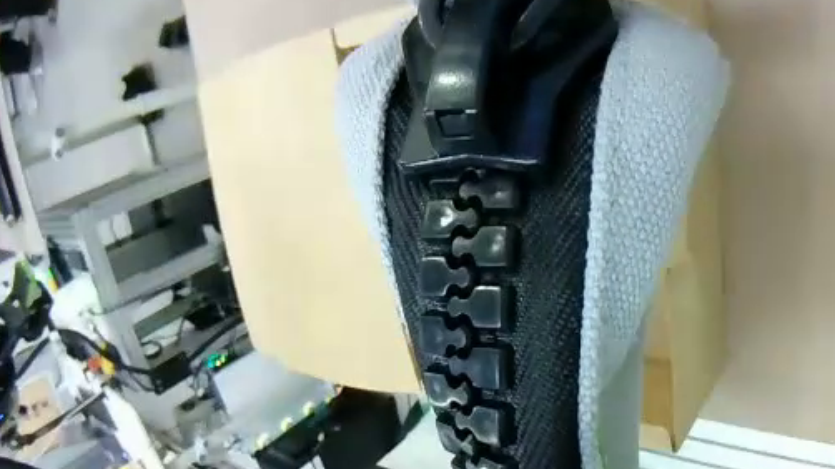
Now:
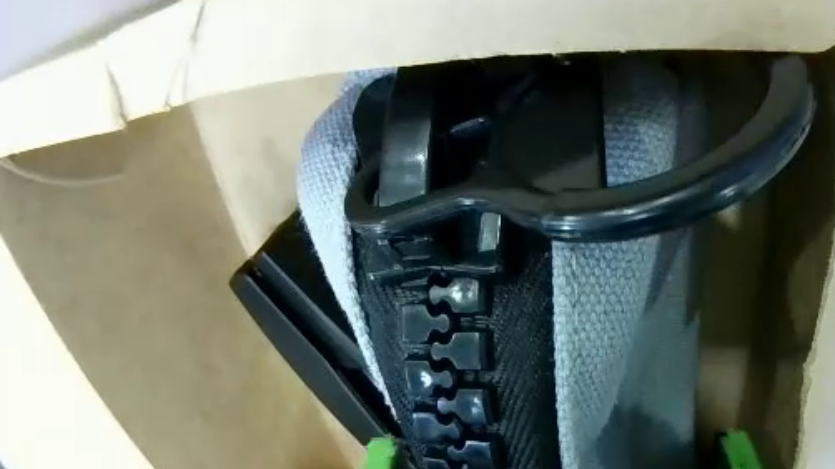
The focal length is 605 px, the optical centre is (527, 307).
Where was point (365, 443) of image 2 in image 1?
hidden
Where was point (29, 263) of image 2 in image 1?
hidden
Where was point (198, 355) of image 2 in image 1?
hidden
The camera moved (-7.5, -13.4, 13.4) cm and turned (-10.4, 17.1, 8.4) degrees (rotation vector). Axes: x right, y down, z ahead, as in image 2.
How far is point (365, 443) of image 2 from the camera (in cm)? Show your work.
Match in image 1: hidden, so can't triangulate
Estimated depth ≈ 22.5 cm
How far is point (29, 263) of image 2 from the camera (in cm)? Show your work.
Match in image 1: hidden, so can't triangulate
Estimated depth ≈ 12.3 cm
